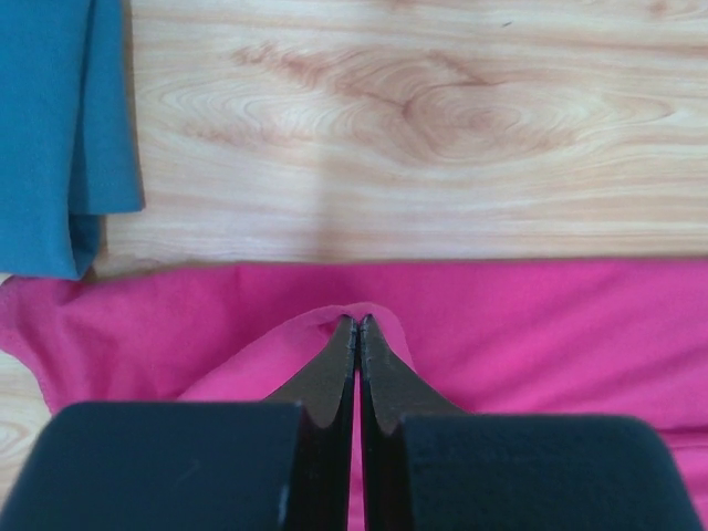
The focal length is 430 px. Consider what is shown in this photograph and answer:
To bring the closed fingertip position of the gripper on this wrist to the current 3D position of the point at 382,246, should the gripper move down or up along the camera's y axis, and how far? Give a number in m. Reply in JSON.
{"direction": "up", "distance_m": 0.033}

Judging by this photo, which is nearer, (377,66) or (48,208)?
(48,208)

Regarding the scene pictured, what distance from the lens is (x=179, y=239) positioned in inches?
8.88

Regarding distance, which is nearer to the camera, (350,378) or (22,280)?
(350,378)

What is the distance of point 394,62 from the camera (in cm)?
21.8

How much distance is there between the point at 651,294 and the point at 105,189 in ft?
0.994

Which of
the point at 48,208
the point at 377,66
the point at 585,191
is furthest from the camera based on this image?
the point at 585,191

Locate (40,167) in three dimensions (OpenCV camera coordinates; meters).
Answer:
(-0.138, -0.043, 0.183)

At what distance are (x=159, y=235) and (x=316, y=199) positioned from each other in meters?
0.084

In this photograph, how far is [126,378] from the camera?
22.3 cm

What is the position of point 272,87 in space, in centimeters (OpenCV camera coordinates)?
(-4.5, -9.1, 21.5)

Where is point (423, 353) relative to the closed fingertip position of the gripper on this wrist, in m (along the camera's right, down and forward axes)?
(0.036, 0.028, 0.099)

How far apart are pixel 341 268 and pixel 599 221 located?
0.491 feet

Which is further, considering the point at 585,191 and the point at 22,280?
the point at 585,191

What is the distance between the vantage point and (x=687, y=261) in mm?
252

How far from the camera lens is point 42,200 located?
18.5 centimetres

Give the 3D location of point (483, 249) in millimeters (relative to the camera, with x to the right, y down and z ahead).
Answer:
(69, -11, 242)

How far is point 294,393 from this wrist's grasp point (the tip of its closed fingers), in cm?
6.7

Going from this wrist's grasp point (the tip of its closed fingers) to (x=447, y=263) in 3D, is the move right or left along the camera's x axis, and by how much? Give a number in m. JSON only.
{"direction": "right", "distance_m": 0.048}

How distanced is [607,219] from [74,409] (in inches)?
10.64

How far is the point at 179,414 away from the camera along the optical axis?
0.033 m

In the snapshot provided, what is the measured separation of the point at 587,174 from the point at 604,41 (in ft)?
0.226

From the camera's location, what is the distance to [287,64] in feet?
0.702

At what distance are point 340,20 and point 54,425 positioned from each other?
8.84 inches

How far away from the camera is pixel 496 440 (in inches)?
1.25

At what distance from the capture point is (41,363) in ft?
0.661

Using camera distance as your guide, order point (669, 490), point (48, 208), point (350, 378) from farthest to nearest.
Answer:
point (48, 208)
point (350, 378)
point (669, 490)
